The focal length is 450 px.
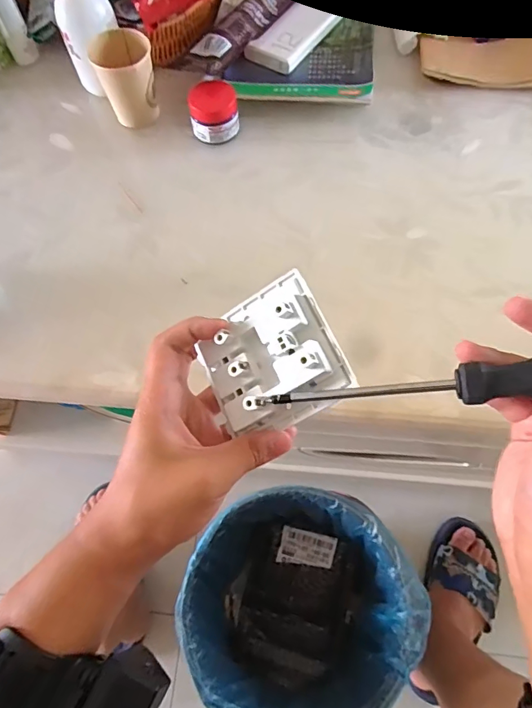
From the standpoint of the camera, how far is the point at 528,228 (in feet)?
1.568

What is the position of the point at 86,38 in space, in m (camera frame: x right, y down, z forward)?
(-0.201, -0.354, 0.505)

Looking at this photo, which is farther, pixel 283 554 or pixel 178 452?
pixel 283 554

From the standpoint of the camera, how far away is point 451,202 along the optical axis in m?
0.488

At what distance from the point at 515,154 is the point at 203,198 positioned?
36.1cm

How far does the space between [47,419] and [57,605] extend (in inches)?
24.56

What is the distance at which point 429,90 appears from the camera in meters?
0.578

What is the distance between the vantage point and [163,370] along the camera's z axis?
258 mm

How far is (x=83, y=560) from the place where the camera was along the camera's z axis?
8.99 inches

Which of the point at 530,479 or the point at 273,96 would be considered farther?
the point at 273,96

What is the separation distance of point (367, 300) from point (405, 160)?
0.598 ft

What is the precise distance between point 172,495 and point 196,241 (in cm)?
31.6

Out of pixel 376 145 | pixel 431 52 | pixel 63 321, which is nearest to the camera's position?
pixel 63 321

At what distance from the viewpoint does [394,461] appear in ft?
2.055

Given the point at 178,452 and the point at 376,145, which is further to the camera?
the point at 376,145

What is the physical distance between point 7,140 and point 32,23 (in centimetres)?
17.7

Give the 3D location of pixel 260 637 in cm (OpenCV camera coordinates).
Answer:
(-0.7, 38.2, 60.5)

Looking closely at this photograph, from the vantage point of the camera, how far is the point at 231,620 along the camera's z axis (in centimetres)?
60.6

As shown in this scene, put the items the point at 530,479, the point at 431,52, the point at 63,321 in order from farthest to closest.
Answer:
the point at 431,52 → the point at 63,321 → the point at 530,479

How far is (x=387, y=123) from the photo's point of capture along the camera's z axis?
0.542 metres

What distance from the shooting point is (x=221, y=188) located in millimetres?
508

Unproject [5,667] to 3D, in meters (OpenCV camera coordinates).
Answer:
(-0.121, 0.146, 0.209)

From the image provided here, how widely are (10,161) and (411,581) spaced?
678 mm
